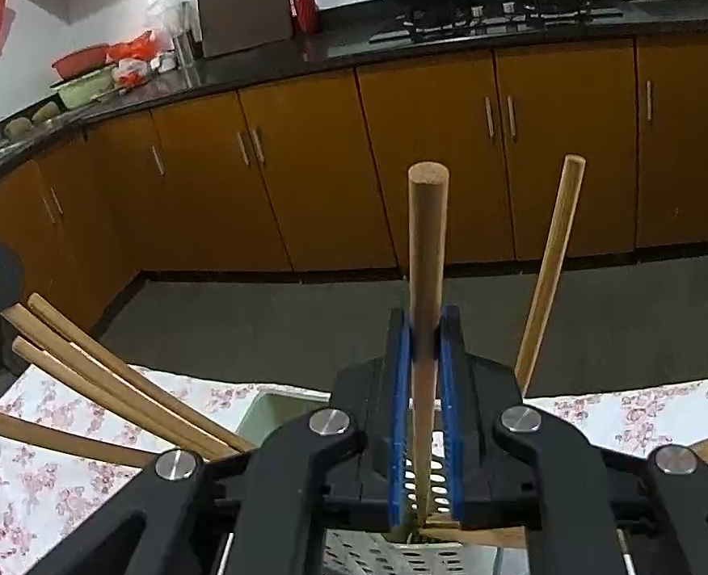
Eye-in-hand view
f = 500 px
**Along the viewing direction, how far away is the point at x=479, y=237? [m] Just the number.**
1.49

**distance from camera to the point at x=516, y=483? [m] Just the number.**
0.07

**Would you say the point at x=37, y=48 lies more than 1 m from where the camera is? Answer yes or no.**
Yes.

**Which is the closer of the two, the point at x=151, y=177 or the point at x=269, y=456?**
point at x=269, y=456

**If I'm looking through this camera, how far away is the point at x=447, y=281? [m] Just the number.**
1.62

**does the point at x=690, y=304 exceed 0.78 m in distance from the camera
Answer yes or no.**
Yes.

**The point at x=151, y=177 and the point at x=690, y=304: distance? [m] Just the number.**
1.83

